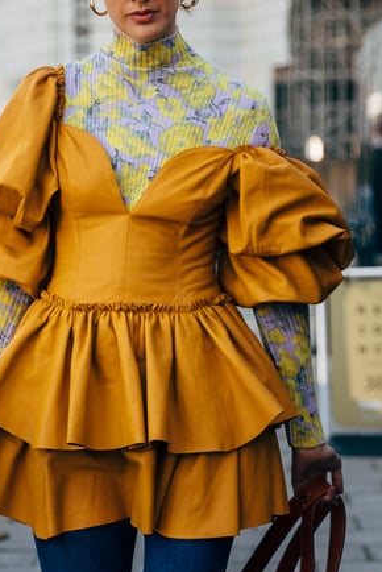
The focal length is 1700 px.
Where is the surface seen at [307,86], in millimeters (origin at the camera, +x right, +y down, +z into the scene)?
(3376, -5773, 49868)

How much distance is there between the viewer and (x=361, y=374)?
831cm

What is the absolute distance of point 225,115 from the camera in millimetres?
2816

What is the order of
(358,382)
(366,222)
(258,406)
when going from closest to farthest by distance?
1. (258,406)
2. (358,382)
3. (366,222)

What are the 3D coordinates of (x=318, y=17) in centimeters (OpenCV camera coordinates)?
(365, -770, 4960)

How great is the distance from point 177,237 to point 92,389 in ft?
0.93

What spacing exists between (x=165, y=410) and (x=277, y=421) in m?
0.19

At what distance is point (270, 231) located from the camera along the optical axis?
109 inches

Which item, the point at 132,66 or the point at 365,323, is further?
the point at 365,323

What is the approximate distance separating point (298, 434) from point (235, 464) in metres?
0.19

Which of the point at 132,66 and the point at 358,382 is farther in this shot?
the point at 358,382

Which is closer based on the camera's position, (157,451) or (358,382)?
(157,451)

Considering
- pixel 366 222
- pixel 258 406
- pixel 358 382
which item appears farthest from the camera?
pixel 366 222

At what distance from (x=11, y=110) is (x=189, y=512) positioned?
2.37ft

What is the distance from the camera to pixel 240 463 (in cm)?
273

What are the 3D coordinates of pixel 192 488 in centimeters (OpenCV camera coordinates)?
(0, 32, 271)

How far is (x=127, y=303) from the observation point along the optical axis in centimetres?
273

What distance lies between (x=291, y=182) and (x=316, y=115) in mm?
47230

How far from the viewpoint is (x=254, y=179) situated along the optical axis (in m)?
2.76

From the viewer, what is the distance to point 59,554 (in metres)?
2.79

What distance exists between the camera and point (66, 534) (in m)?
2.78

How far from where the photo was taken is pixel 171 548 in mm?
2725

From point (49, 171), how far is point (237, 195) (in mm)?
312
